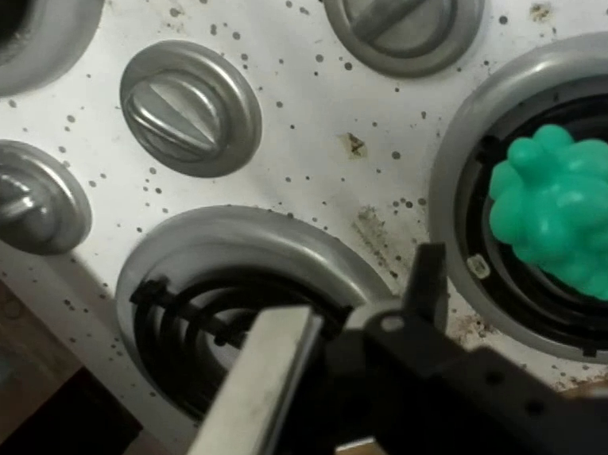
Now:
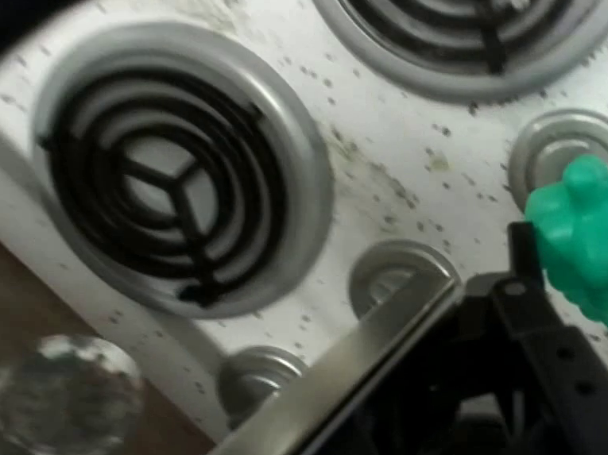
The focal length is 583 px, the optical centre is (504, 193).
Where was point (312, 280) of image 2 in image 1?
[82, 75]
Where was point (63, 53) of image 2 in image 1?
out of view
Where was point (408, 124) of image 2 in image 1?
out of view
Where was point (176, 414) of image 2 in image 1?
out of view
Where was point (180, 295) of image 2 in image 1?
out of view
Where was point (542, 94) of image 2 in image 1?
out of view
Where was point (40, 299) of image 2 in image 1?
out of view
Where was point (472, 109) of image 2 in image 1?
out of view
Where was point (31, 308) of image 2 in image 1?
out of view
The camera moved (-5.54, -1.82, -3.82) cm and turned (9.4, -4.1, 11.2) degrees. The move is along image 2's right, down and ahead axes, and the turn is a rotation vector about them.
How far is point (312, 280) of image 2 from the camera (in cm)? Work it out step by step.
Same point in image 1: (82, 75)
Lens distortion: small
Corrected for the turn = (82, 75) rotated by (-9.4, 4.1, -11.2) degrees = (141, 250)
Disparity in x = 141 − 312 = -171 px
Pixels from centre = 141 − 504 = -363 px
Depth = (focal length × move right − pixels from centre × move ahead) / disparity = (583 × (-5.54) − (-363) × (-3.82)) / (-171) = (-3229.82 − 1386.66) / (-171) = -4616.48 / (-171) = 27.0 cm
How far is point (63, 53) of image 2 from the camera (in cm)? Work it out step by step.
Same point in image 1: out of view, so can't triangulate
Estimated depth ≈ 25.1 cm
